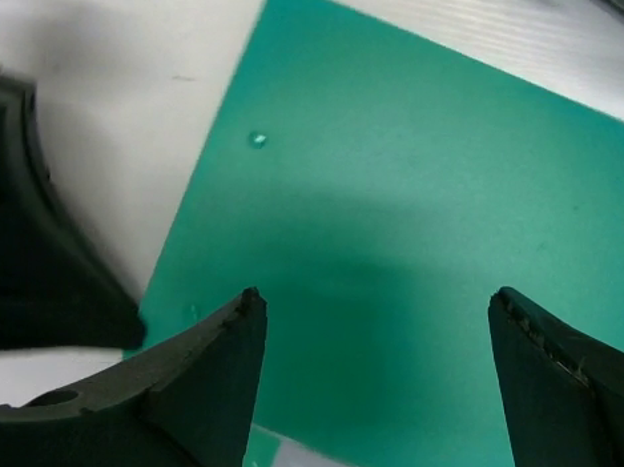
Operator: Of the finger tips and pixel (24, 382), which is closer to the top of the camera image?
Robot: the finger tips
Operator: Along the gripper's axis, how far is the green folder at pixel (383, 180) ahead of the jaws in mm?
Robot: roughly 95 millimetres
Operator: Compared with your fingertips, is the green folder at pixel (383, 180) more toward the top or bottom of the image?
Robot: top
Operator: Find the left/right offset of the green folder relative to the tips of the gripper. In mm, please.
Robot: right: 3 millimetres
